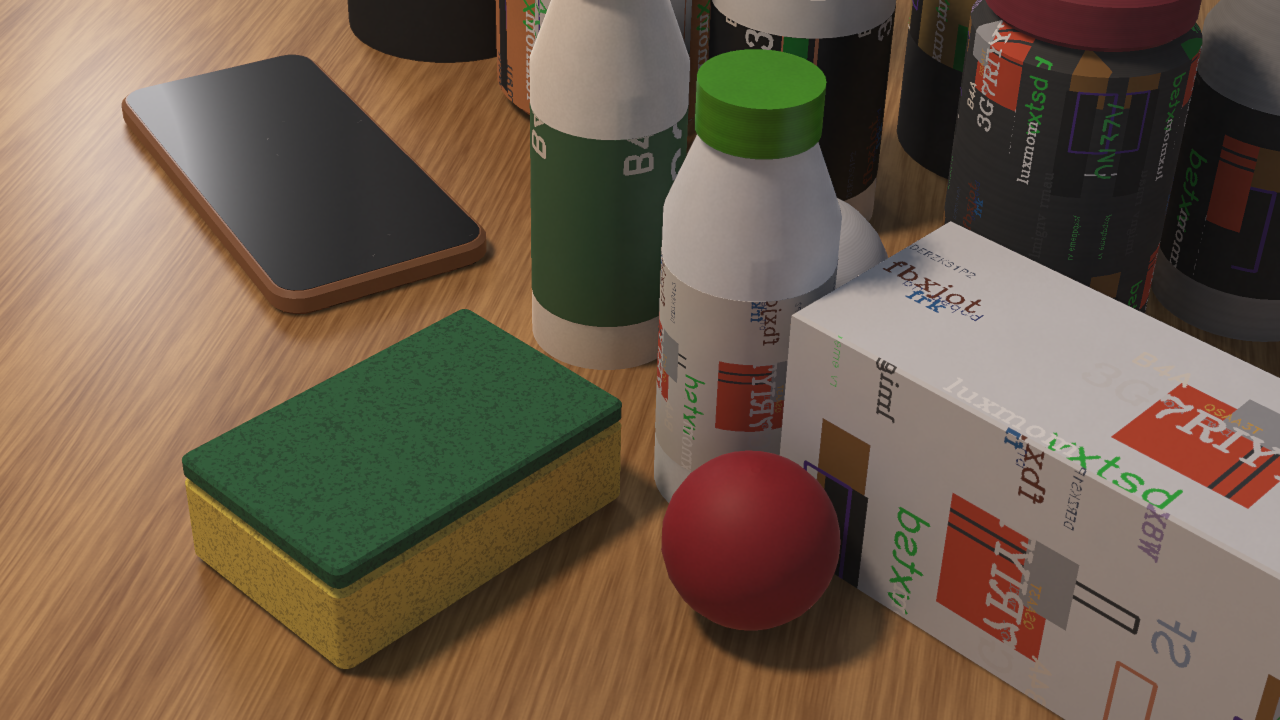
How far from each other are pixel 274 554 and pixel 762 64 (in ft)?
0.53

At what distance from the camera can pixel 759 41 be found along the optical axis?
57.3 centimetres

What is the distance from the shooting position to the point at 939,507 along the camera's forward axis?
0.45m

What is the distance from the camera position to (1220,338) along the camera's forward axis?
576 millimetres

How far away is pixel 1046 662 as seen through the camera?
44.3 cm

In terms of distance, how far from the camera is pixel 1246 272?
56.2 centimetres

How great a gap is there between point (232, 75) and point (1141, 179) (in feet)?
1.07

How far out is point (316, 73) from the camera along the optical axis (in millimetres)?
682

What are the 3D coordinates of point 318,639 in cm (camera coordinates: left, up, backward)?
(7.5, -6.6, -45.4)

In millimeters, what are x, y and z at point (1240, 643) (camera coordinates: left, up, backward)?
(-124, -58, -399)

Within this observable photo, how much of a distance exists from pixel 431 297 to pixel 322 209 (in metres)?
0.05

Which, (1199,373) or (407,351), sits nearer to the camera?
(1199,373)

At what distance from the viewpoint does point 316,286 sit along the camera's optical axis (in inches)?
22.52

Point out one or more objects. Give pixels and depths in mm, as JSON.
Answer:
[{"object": "phone", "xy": [302, 183], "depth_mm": 620}, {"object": "ball", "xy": [750, 540], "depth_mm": 443}]

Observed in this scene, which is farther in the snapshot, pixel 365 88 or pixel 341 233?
pixel 365 88

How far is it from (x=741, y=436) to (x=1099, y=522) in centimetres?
10.2

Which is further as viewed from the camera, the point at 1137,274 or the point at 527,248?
the point at 527,248

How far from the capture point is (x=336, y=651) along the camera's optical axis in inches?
17.73
